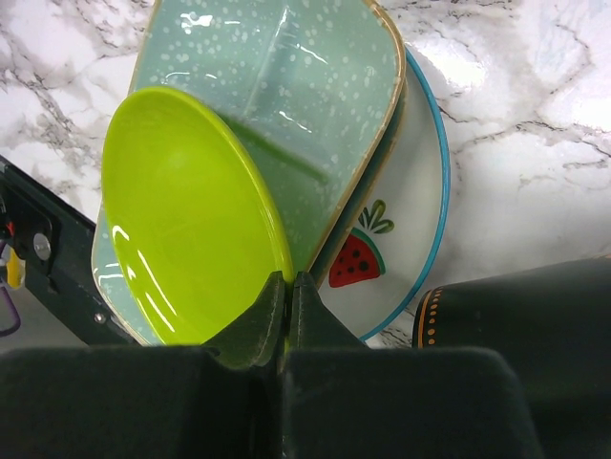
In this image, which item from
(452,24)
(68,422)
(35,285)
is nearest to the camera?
(68,422)

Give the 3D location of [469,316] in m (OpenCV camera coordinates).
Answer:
(0.055, 0.029, 0.127)

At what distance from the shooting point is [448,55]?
18.2cm

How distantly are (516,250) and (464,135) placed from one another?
62mm

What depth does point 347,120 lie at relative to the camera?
0.158m

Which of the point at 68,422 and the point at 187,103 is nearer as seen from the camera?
the point at 68,422

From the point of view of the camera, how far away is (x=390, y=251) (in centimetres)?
19.6

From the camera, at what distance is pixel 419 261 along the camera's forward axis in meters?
0.189

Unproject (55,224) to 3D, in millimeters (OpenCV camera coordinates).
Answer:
(-255, -7, 375)

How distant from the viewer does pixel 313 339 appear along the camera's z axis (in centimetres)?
8.0

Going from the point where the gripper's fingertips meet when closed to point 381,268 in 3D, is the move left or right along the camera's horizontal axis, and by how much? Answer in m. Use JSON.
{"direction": "right", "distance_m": 0.045}

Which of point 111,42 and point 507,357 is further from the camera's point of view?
point 111,42

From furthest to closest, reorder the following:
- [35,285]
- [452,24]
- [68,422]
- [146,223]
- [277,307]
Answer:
[35,285] > [146,223] > [452,24] > [277,307] > [68,422]

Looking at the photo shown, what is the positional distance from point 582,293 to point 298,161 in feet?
0.394

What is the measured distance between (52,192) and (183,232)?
0.864ft

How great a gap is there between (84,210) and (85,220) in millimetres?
12

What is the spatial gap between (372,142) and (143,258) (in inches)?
6.12

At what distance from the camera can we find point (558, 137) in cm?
16.7

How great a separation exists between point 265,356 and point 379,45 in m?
0.123

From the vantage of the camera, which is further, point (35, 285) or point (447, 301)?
point (35, 285)

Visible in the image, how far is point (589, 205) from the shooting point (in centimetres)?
16.6

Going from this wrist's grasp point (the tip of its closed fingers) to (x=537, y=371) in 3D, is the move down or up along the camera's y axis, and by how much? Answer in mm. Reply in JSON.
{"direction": "down", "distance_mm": 21}

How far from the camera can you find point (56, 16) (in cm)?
31.8

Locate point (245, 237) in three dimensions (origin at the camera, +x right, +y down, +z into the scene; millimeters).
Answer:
(-30, 3, 178)

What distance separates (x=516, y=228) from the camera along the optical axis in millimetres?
182

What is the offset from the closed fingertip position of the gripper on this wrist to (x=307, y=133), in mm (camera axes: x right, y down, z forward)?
(6, -65, 24)

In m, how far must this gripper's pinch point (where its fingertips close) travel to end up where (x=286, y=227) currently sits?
0.036
